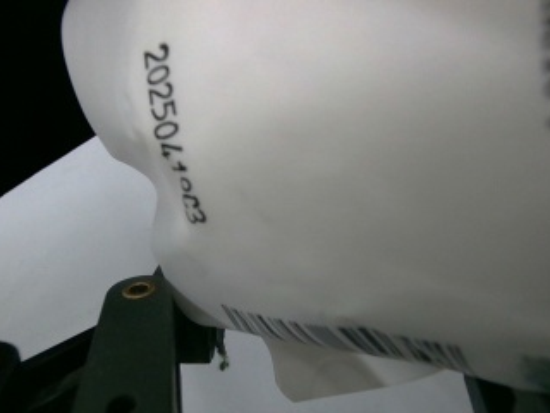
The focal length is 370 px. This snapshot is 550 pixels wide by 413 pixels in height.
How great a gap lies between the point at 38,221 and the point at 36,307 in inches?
3.81

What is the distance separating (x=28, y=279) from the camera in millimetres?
250

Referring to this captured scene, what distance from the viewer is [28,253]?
271 mm

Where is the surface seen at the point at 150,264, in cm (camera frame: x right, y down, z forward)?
(-7.3, 3.4, 21.8)

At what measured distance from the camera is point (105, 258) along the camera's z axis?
23.6 cm

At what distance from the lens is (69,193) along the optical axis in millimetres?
312

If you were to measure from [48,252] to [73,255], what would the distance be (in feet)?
0.091

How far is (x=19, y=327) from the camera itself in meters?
0.220

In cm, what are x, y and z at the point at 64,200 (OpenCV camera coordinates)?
(-17.3, -0.5, 30.7)

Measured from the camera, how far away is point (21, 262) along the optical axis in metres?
0.267

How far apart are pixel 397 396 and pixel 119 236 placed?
193 millimetres

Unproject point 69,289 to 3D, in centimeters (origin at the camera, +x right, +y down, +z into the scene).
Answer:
(-12.5, 5.1, 22.8)

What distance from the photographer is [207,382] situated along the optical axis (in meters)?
0.156

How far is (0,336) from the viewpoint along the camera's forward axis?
0.221m

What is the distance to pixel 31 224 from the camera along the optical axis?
0.977ft
